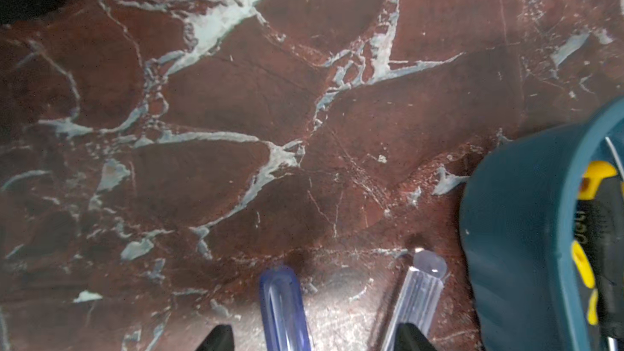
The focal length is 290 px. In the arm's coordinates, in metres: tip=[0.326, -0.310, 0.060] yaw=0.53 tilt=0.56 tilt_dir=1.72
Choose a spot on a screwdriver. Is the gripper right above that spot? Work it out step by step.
Screwdriver: pixel (418, 297)
Going straight down, the gripper lands at: (297, 299)
Offset right in the picture ≈ 0.057 m
Offset up in the picture ≈ -0.003 m
Picture right, in the arm's axes = (cos(yaw), sin(yaw)) = (cos(0.53), sin(0.53)) = (0.863, 0.506)
Picture up, in the arm's axes = (-sin(yaw), cos(yaw)) = (-0.506, 0.863)
Move = offset right × picture right + offset up × picture up = 0.057 × (0.863, 0.506) + (-0.003) × (-0.506, 0.863) = (0.051, 0.026) m
Target = tip + move = (0.326, -0.310) + (0.051, 0.026) = (0.377, -0.284) m
Length of the move = √(0.051² + 0.026²) = 0.057 m
Lined up (within 0.02 m)? 0.057 ≥ 0.02, so no
